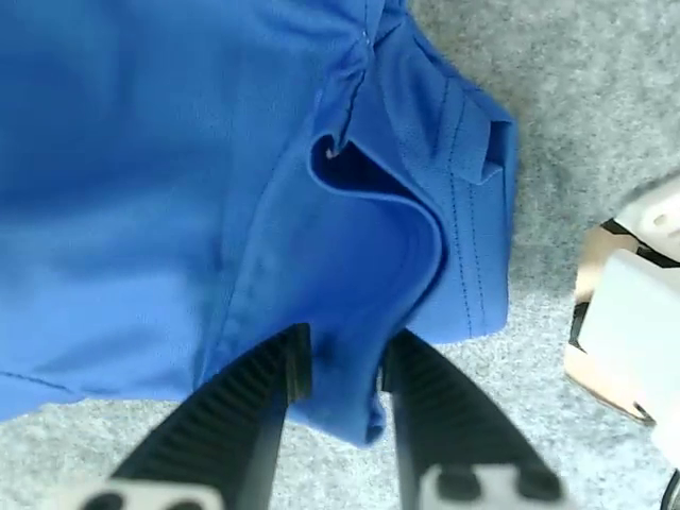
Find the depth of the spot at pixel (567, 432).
About 0.238 m
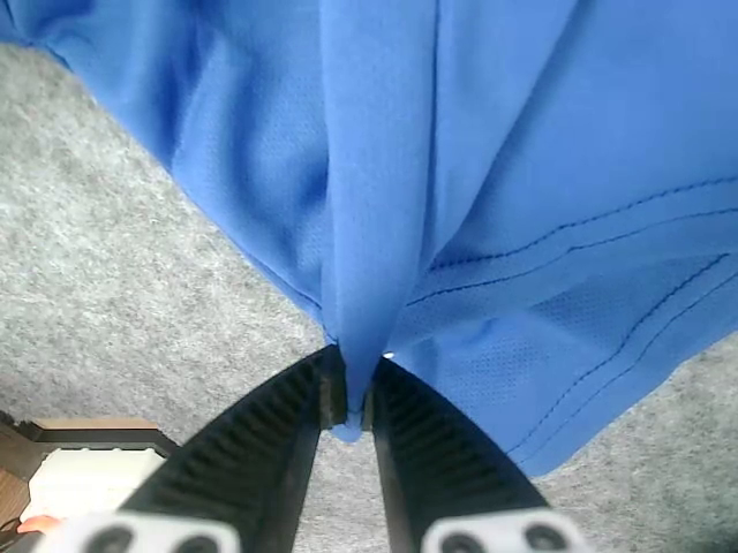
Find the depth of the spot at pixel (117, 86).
About 0.127 m
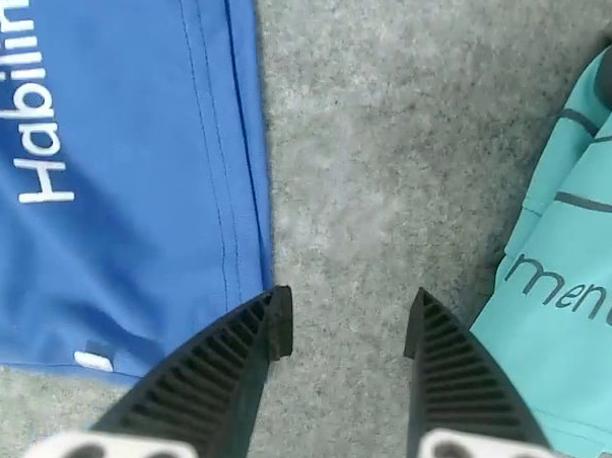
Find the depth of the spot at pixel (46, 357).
About 0.218 m
